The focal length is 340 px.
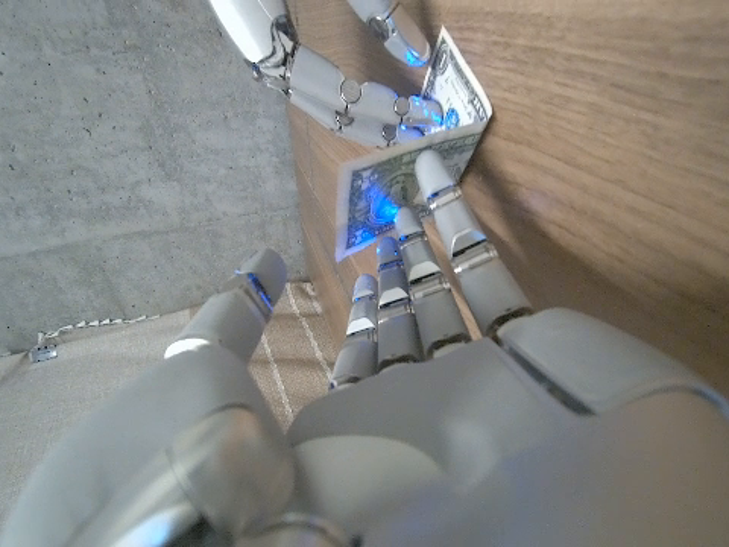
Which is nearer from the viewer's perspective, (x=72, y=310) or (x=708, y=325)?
(x=708, y=325)

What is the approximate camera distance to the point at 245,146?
32.37 inches

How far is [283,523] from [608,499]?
45mm

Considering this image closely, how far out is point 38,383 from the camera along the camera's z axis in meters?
0.80

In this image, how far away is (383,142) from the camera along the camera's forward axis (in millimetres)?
238

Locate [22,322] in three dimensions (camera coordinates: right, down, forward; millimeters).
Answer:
(-847, 113, 871)

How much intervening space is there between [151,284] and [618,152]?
3.440ft

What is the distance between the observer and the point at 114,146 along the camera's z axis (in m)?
0.74

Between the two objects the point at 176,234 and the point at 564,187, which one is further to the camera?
the point at 176,234

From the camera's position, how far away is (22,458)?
26.12 inches

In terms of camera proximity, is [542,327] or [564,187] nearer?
[542,327]

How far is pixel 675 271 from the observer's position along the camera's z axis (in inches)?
4.30

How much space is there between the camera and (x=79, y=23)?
62.9 centimetres

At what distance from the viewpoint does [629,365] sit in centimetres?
5.9

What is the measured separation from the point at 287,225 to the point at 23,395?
2.241 feet

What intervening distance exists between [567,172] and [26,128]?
933mm

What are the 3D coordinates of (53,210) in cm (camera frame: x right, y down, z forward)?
(-67.3, -12.5, 76.6)
